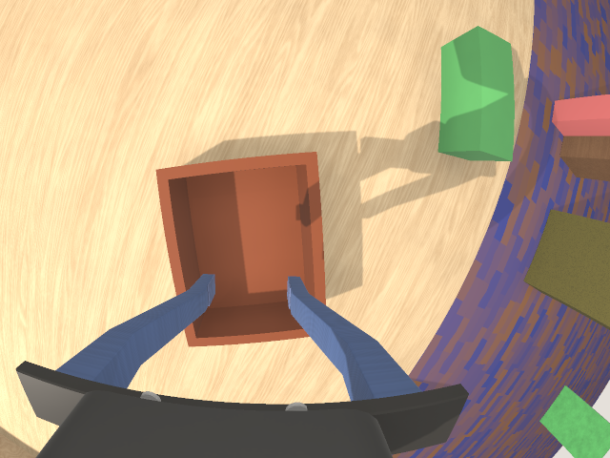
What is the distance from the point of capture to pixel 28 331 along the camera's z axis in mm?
229

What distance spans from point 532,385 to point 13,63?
8.170 feet

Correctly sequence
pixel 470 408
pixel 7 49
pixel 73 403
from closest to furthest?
pixel 73 403, pixel 7 49, pixel 470 408

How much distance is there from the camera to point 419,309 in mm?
294

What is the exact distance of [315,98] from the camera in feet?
0.772

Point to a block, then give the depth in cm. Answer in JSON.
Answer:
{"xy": [477, 97], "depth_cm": 19.9}

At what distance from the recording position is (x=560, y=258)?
947 mm

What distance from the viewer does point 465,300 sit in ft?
3.500

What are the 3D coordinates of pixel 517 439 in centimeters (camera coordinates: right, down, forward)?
(177.7, 165.4, 153.2)

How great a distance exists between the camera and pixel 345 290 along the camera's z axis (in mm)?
275

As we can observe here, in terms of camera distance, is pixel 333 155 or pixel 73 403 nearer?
pixel 73 403

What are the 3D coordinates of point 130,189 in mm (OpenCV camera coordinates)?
(-152, -35, 224)

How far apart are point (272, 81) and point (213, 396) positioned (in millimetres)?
322

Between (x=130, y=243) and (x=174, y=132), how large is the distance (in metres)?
0.108

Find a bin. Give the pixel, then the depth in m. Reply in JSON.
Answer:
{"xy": [245, 241], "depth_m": 0.247}

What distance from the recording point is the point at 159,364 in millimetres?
262

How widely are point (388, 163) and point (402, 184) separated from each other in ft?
0.079

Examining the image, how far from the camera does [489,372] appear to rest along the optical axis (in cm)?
121.0

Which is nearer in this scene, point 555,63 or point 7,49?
point 7,49
